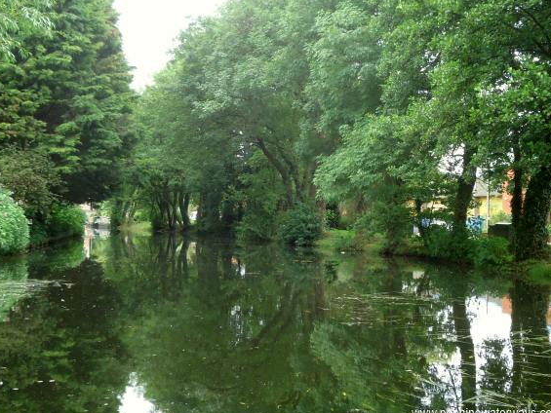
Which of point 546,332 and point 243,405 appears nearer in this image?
point 243,405

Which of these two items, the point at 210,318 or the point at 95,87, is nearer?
the point at 210,318

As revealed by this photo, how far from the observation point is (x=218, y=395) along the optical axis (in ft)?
15.9

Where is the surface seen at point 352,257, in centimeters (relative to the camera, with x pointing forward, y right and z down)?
(2354, 351, 233)

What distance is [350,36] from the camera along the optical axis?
60.2 feet

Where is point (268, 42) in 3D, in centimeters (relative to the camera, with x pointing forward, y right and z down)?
(2614, -34, -834)

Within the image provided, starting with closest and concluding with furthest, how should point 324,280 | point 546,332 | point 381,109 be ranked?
1. point 546,332
2. point 324,280
3. point 381,109

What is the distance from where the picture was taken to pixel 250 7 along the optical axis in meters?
28.1

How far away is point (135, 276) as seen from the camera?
1436 cm

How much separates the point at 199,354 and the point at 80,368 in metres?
1.34

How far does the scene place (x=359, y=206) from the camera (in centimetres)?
3327

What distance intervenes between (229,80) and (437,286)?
59.0 ft

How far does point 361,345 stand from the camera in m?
6.82

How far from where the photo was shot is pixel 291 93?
27.8 metres

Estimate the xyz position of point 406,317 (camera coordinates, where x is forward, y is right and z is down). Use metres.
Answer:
(8.75, 2.21, 1.87)

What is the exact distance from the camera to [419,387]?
202 inches

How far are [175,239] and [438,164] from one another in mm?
28736

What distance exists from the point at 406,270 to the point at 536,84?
8.99 m

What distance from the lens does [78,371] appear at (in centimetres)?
548

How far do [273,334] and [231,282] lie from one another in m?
5.89

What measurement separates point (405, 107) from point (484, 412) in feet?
43.7

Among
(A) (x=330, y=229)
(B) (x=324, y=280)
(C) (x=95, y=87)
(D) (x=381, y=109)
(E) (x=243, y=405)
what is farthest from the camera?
(A) (x=330, y=229)

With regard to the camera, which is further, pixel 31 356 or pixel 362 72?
pixel 362 72
